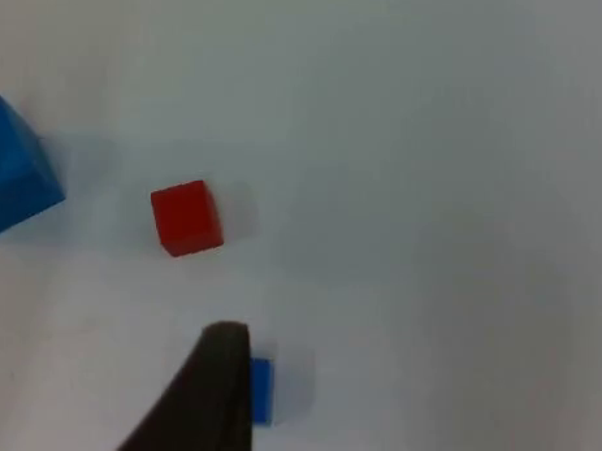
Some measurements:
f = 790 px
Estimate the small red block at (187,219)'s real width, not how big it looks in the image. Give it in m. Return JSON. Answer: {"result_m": 0.031}
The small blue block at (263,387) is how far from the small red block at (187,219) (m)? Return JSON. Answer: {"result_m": 0.093}
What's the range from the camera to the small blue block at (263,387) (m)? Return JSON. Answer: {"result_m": 0.369}
